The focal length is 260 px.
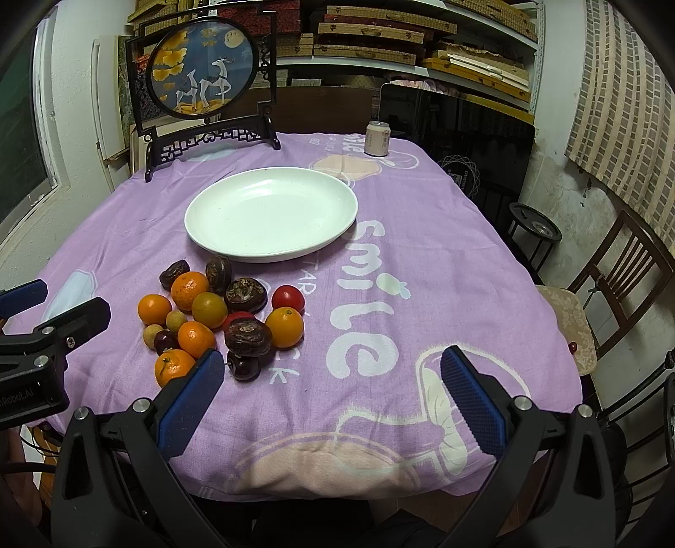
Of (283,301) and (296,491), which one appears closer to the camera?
(296,491)

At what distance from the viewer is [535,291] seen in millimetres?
283

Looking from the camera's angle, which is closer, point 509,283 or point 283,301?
point 283,301

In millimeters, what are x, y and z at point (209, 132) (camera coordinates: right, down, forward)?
(-354, -404, 590)

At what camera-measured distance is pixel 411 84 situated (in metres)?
1.064

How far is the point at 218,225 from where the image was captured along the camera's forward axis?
35.8 centimetres

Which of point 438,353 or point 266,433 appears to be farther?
point 438,353

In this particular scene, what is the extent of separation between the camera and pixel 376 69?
107.1cm

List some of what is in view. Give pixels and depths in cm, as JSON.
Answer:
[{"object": "dark cherry", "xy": [244, 368], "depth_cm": 19.4}]

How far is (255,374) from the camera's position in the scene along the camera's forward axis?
0.660ft

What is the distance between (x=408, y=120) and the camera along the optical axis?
3.686 feet

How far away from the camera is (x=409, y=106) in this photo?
1070mm

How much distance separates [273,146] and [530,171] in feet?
5.132

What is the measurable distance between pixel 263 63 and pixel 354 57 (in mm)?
769

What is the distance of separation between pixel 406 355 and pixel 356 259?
142 mm

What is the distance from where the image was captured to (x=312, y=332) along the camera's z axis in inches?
9.75

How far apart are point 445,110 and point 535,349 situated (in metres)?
1.310

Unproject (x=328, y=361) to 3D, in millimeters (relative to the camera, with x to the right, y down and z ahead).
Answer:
(-5, 77, 225)
